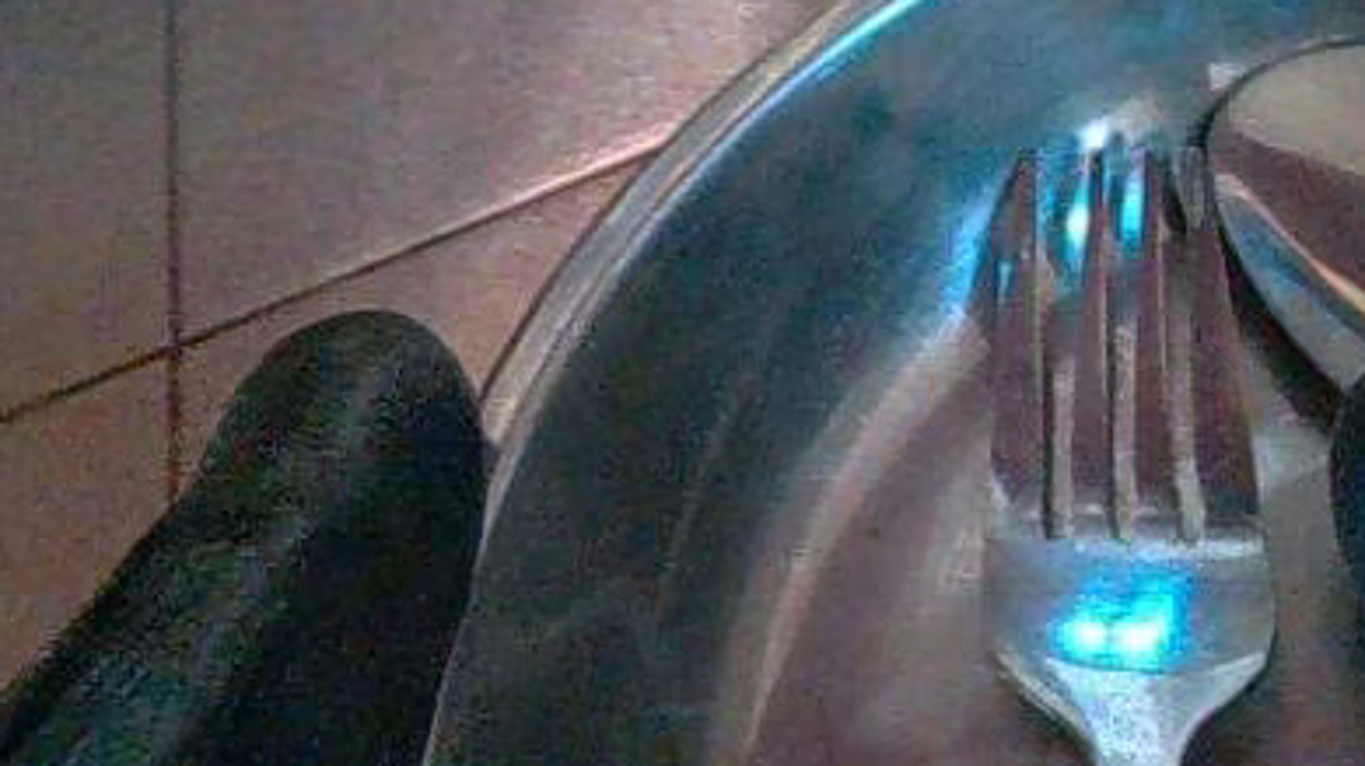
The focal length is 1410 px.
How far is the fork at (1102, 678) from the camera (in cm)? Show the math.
True size ≈ 1.9 cm
Opposite edges: (1013, 678), (1251, 678)
Apparent size = 1251 - 1013 = 238 px
Depth = focal length · true size / apparent size = 1410 · 1.9 / 238 = 11.3 cm
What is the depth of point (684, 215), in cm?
12.2
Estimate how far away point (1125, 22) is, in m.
0.14
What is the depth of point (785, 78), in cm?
12.6
